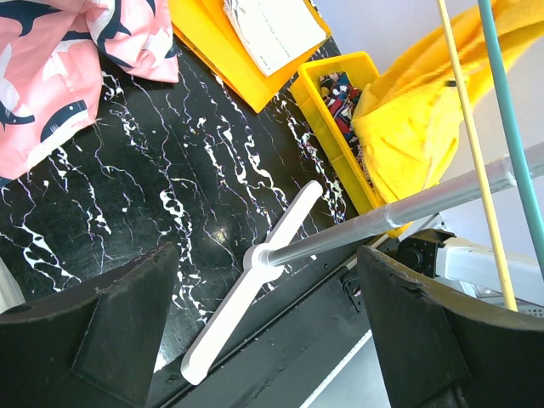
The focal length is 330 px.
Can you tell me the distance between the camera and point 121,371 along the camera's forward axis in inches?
3.65

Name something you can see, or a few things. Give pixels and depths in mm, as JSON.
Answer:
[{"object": "multicolour shorts", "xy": [340, 98], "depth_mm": 618}]

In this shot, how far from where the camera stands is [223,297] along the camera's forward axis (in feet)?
1.513

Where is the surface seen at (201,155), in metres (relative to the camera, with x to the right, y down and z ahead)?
(-0.110, -0.080, 0.507)

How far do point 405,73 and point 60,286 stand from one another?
57.2 cm

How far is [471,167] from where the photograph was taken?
0.749 meters

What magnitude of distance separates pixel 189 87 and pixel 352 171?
1.063 ft

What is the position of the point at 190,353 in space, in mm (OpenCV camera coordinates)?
(-100, 177, 399)

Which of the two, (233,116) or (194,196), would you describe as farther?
(233,116)

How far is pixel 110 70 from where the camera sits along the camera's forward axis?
1.518ft

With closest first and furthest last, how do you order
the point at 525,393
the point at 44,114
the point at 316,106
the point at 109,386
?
the point at 525,393 < the point at 109,386 < the point at 44,114 < the point at 316,106

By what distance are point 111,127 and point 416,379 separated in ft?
1.514

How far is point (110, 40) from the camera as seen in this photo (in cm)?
39.1

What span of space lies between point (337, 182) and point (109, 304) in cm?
60.6

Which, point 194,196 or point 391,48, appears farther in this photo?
point 391,48

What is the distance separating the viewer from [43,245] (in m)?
0.362

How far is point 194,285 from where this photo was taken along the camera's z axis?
443mm

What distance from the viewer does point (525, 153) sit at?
0.708ft
